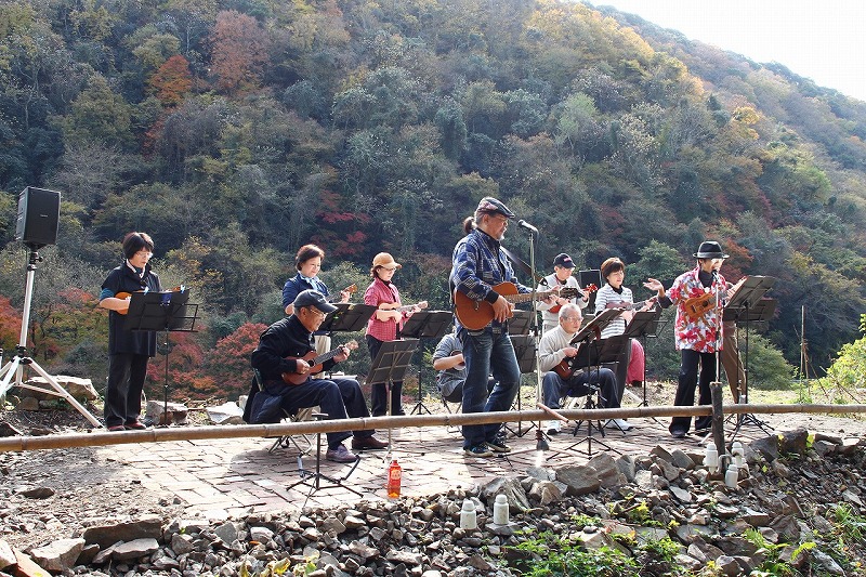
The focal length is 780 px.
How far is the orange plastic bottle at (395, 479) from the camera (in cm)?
477.0
